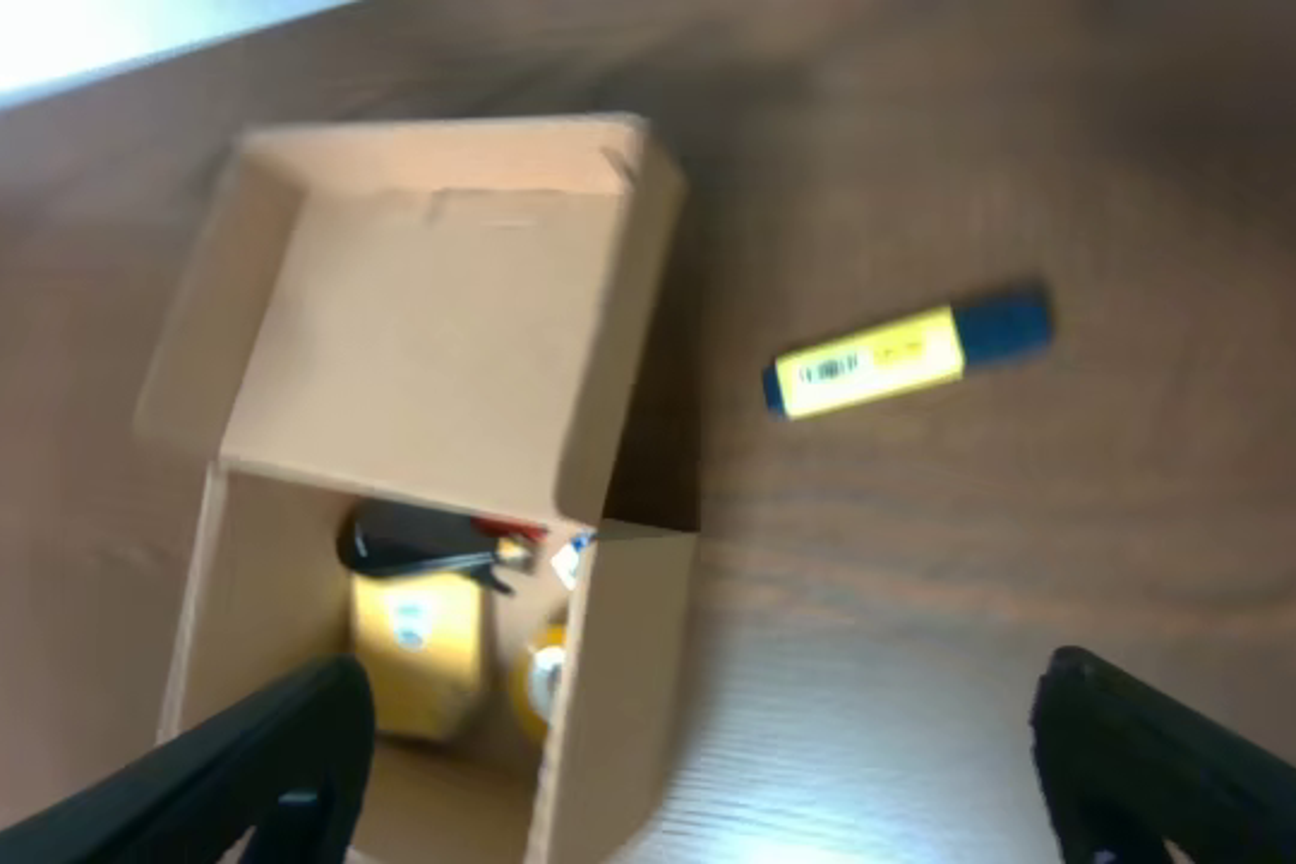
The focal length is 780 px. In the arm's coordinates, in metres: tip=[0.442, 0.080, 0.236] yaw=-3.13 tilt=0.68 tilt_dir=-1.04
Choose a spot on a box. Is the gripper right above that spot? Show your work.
Box: at (399, 349)
Going straight down, the gripper lands at: (916, 596)
Gap right in the image: about -0.190 m
Gap up in the image: about 0.097 m
Image right, in the arm's axes = (cos(yaw), sin(yaw)) = (cos(-3.13), sin(-3.13)) = (-1.000, -0.012)
Image up, in the arm's axes = (-sin(yaw), cos(yaw)) = (0.012, -1.000)
Move = gap right * image right + gap up * image up = -0.190 * (-1.000, -0.012) + 0.097 * (0.012, -1.000) = (0.191, -0.095) m
Goal = tip + move = (0.442, 0.080) + (0.191, -0.095) = (0.633, -0.015) m
Distance to move = sqrt(0.191^2 + (-0.095)^2) = 0.213 m
Lined up (within 0.02 m)? 0.213 >= 0.02, so no
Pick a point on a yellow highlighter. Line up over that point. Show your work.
Yellow highlighter: at (918, 351)
Going straight down, the gripper lands at: (916, 596)
Gap right in the image: about 0.005 m
Gap up in the image: about 0.098 m
Image right, in the arm's axes = (cos(yaw), sin(yaw)) = (cos(-3.13), sin(-3.13)) = (-1.000, -0.012)
Image up, in the arm's axes = (-sin(yaw), cos(yaw)) = (0.012, -1.000)
Move = gap right * image right + gap up * image up = 0.005 * (-1.000, -0.012) + 0.098 * (0.012, -1.000) = (-0.004, -0.098) m
Goal = tip + move = (0.442, 0.080) + (-0.004, -0.098) = (0.438, -0.018) m
Distance to move = sqrt((-0.004)^2 + (-0.098)^2) = 0.098 m
Lined up to begin with (within 0.02 m)? 0.098 >= 0.02, so no
